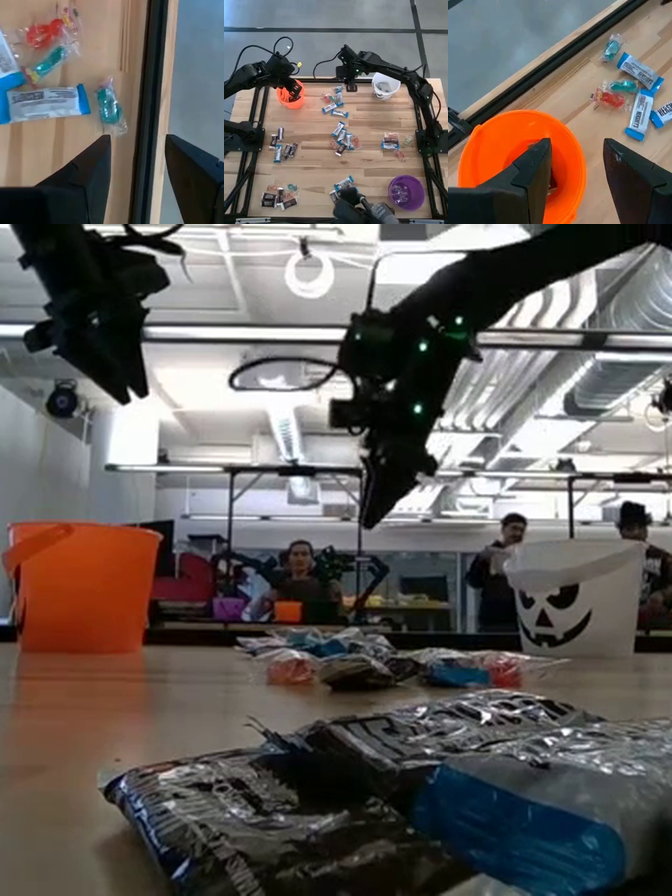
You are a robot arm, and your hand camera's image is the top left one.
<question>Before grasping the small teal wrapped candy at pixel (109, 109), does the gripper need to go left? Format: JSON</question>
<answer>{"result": true}</answer>
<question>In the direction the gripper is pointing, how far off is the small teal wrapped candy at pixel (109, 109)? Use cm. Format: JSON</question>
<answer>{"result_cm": 12.8}</answer>
